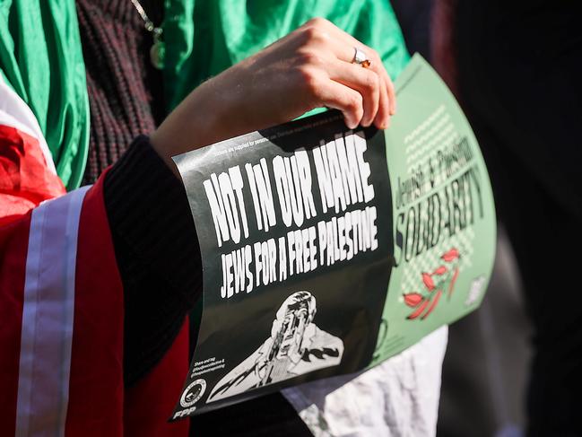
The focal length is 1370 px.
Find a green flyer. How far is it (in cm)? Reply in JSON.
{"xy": [334, 244], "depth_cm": 105.2}
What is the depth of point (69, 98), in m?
1.134
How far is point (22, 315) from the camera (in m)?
1.005
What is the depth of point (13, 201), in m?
1.064
